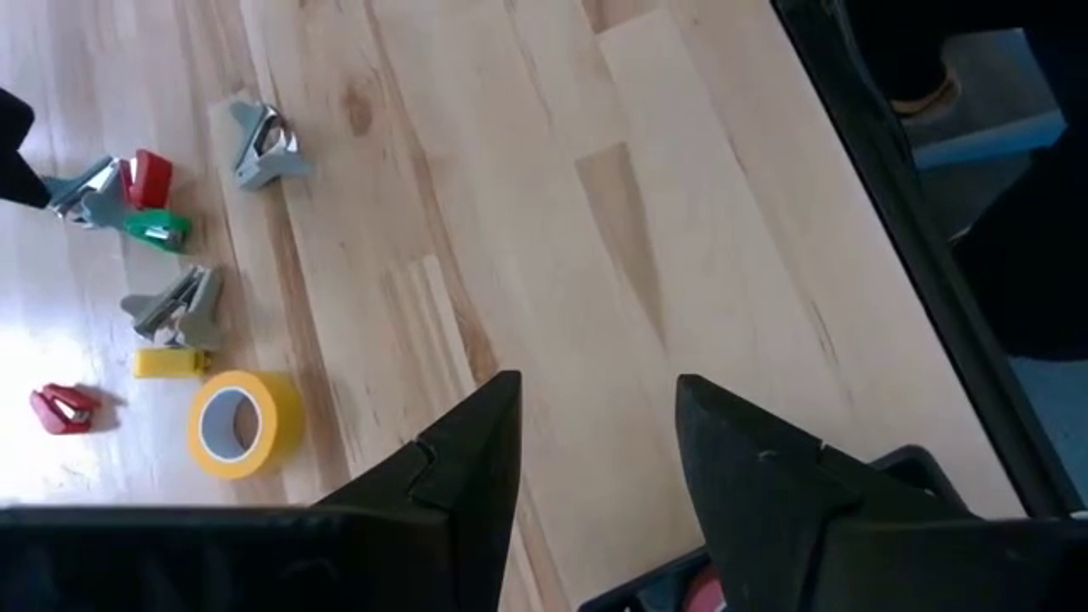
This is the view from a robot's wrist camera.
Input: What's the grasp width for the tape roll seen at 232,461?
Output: 2.5 inches, roughly.
